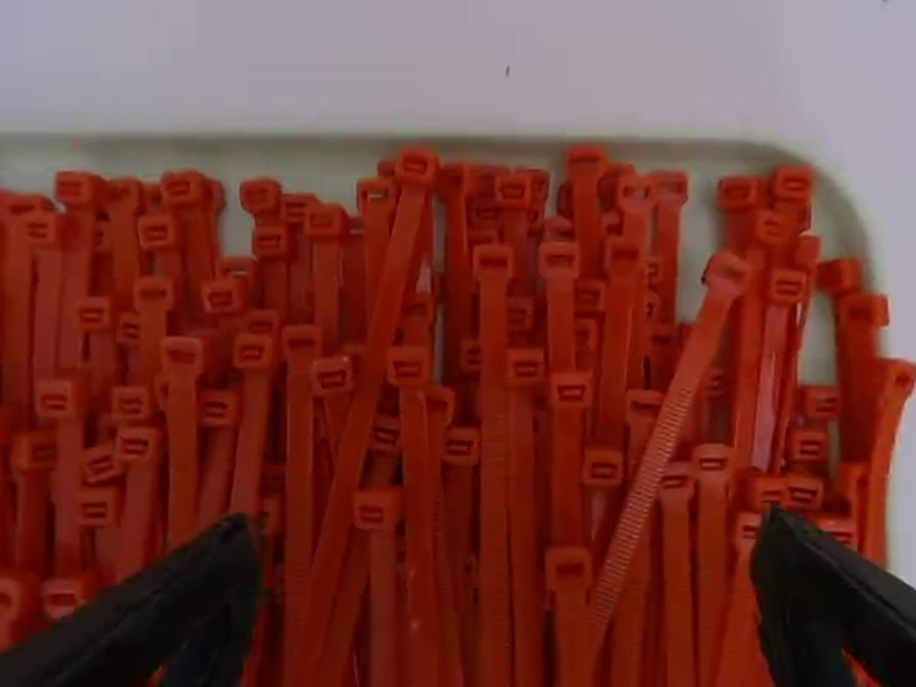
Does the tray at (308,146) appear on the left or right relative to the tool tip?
left
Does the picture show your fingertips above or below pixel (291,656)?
above
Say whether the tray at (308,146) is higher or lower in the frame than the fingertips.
higher
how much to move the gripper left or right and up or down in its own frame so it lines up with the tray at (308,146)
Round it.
left 5 centimeters, up 5 centimeters
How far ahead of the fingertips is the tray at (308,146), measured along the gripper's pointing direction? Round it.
8 centimeters
